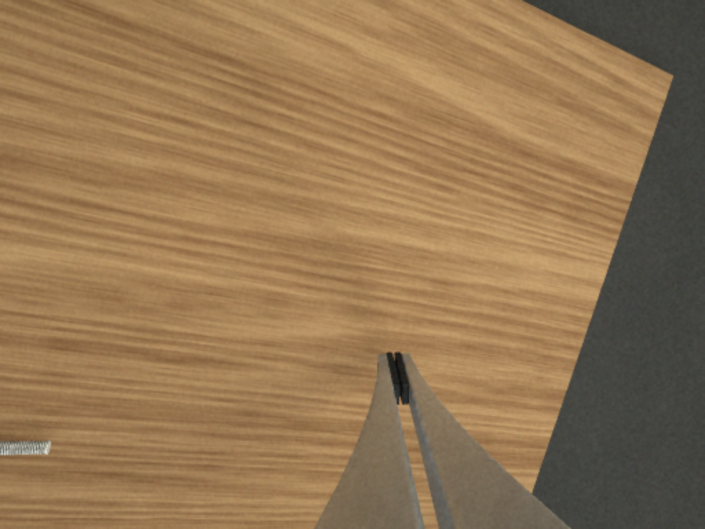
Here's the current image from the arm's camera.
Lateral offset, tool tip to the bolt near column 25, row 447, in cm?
Left: 9cm.
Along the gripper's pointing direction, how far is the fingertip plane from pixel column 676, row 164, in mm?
41mm.
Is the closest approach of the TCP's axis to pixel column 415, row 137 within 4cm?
No.
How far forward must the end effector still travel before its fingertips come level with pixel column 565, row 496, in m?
0.02m.
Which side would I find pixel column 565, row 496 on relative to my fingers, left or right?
Right.
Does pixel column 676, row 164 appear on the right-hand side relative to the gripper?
Yes.
